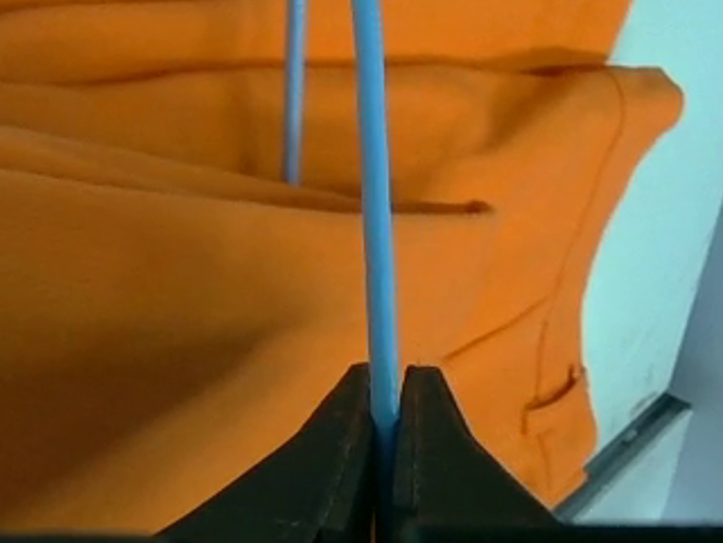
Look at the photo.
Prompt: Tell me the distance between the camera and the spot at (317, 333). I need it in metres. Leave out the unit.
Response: 0.198

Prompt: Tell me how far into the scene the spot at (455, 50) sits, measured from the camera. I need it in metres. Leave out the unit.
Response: 0.251

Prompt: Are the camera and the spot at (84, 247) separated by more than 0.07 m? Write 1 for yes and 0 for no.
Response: 1

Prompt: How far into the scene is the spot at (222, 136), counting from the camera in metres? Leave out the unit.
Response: 0.195

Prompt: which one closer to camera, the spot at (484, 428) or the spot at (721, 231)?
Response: spot at (484, 428)

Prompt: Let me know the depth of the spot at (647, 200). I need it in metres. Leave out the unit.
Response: 0.455

